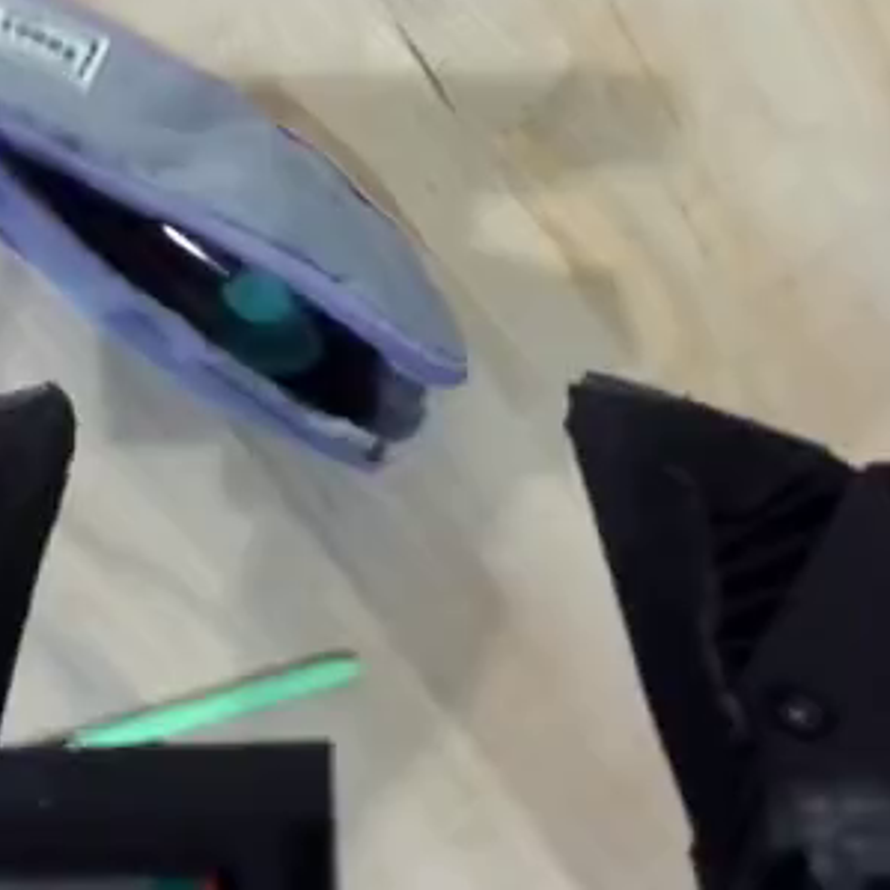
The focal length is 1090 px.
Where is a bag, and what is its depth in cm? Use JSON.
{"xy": [191, 221], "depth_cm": 29.9}
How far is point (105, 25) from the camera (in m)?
0.34
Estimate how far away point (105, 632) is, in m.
0.42
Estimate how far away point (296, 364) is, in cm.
37.6
